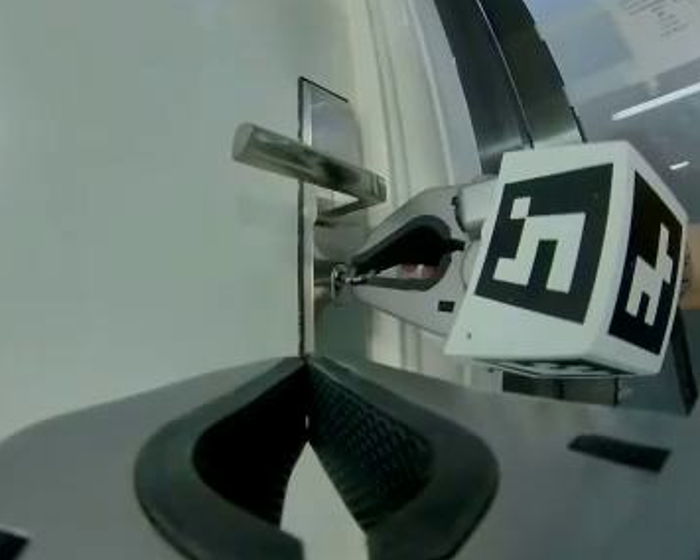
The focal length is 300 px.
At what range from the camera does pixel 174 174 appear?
16.7cm

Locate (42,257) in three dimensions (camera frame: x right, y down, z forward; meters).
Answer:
(-0.167, -0.003, 0.113)

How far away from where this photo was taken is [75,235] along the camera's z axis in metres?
0.126

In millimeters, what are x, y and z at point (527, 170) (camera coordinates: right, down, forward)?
(73, -40, 108)

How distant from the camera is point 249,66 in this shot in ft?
0.678

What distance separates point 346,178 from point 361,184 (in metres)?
0.017

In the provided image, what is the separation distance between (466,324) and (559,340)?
3.9cm

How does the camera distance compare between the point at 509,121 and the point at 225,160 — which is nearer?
the point at 225,160

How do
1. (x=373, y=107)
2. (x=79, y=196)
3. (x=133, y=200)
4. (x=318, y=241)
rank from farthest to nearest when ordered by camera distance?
(x=373, y=107), (x=318, y=241), (x=133, y=200), (x=79, y=196)

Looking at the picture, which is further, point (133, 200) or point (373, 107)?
point (373, 107)

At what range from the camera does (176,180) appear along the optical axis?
168 mm

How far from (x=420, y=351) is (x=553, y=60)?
668 mm

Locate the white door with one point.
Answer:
(2, 221)

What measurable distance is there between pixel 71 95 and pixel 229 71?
0.127 metres

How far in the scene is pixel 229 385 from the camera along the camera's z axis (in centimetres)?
8.5

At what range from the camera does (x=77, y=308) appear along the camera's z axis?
0.422 feet

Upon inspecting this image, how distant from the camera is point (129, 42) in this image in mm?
132

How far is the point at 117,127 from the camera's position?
137 mm
